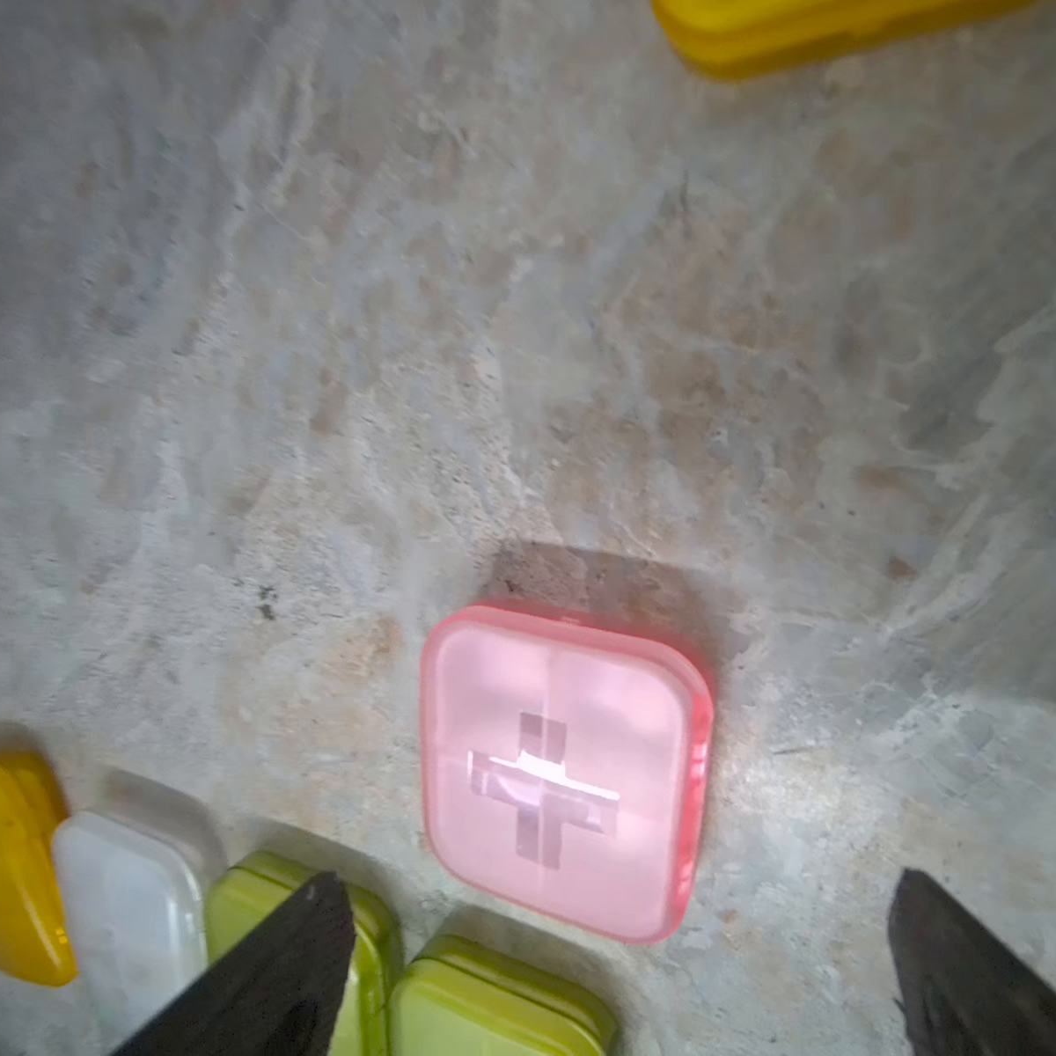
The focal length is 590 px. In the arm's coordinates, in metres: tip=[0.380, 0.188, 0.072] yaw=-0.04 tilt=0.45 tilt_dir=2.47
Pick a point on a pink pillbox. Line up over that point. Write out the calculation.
Pink pillbox: at (561, 709)
Spot straight below the gripper: (674, 774)
Offset right in the image: about -0.027 m
Offset up in the image: about 0.009 m
Image right, in the arm's axes = (cos(yaw), sin(yaw)) = (cos(-0.04), sin(-0.04)) = (0.999, -0.040)
Image up, in the arm's axes = (-sin(yaw), cos(yaw)) = (0.040, 0.999)
Move = offset right * image right + offset up * image up = -0.027 * (0.999, -0.040) + 0.009 * (0.040, 0.999) = (-0.027, 0.010) m
Goal = tip + move = (0.380, 0.188) + (-0.027, 0.010) = (0.353, 0.198) m
Distance to move = sqrt((-0.027)^2 + 0.010^2) = 0.029 m
Lined up before moving (within 0.02 m)? 0.029 >= 0.02, so no
